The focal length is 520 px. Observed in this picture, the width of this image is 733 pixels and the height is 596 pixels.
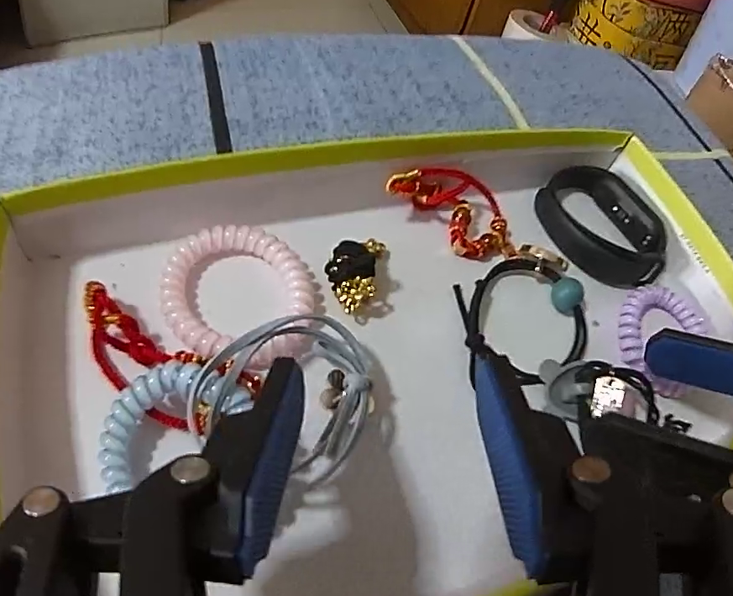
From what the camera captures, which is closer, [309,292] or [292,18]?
[309,292]

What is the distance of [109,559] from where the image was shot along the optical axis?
0.07 m

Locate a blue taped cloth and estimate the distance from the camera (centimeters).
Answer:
(310, 79), 24.3 centimeters

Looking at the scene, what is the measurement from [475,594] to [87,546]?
0.11 meters

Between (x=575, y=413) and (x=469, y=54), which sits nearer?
(x=575, y=413)

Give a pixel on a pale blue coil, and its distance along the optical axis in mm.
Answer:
(135,407), 136 mm

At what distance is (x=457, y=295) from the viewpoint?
7.34 inches

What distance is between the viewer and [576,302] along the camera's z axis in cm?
18.8

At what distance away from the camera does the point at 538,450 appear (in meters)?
0.09

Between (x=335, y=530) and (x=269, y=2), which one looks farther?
(x=269, y=2)

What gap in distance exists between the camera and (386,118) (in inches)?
9.34

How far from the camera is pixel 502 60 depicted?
29.2 centimetres

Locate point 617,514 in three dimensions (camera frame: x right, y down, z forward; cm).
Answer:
(3.7, 3.4, 6.7)

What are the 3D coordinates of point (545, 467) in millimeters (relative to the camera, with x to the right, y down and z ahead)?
(30, 29, 81)

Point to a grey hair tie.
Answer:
[303, 341]

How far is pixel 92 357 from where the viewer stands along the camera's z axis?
0.15 m

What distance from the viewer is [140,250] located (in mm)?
176

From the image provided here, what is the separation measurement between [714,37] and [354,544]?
1.04m

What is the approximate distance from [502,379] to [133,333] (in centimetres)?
11.0

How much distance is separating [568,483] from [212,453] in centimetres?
6.0
